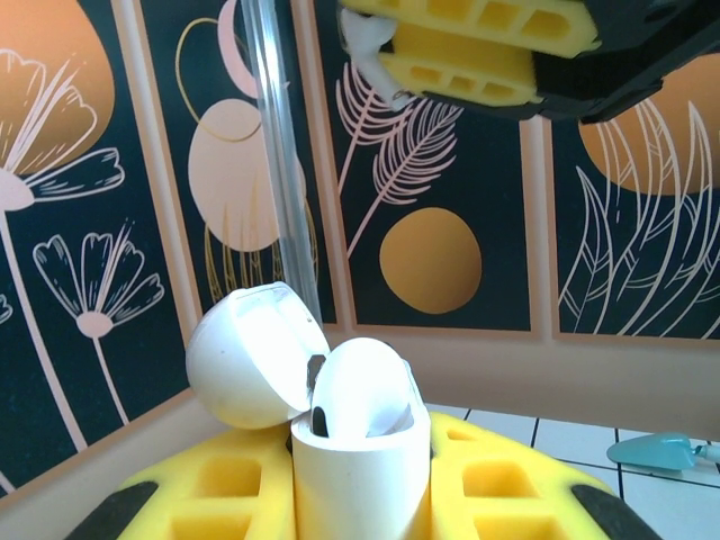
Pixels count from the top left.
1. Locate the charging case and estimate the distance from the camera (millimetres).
360,461, 57 mm
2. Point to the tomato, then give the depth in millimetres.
I can't answer that: there isn't a tomato in the photo.
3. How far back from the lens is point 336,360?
70 mm
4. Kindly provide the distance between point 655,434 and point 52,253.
736 mm
